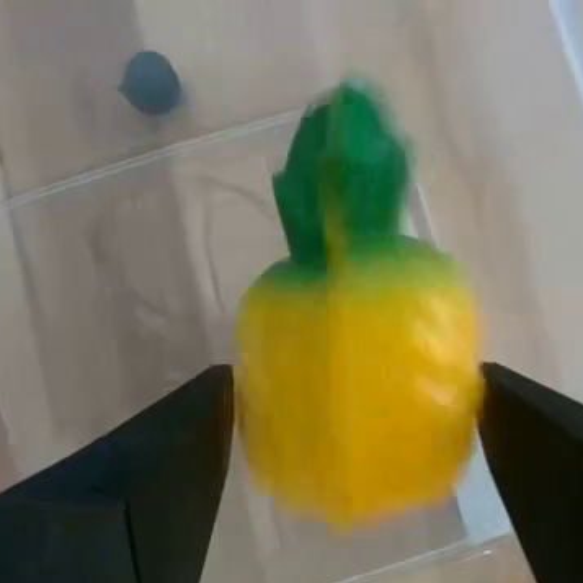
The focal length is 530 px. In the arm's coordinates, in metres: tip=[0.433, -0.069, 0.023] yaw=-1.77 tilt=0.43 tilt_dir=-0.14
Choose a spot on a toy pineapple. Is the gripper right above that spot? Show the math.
Toy pineapple: pixel (356, 374)
Going straight down, the gripper lands at: (357, 387)
Gap right in the image ≈ -0.002 m
Gap up in the image ≈ 0.005 m
Image right, in the arm's axes = (cos(yaw), sin(yaw)) = (cos(-1.77), sin(-1.77)) = (-0.198, -0.980)
Image up, in the arm's axes = (-sin(yaw), cos(yaw)) = (0.980, -0.198)
Move = gap right · image right + gap up · image up = -0.002 · (-0.198, -0.980) + 0.005 · (0.980, -0.198) = (0.005, 0.001) m
Goal = tip + move = (0.433, -0.069) + (0.005, 0.001) = (0.438, -0.068) m
Length of the move = √(0.005² + 0.001²) = 0.005 m
Lined up (within 0.02 m)? 0.005 < 0.02, so yes
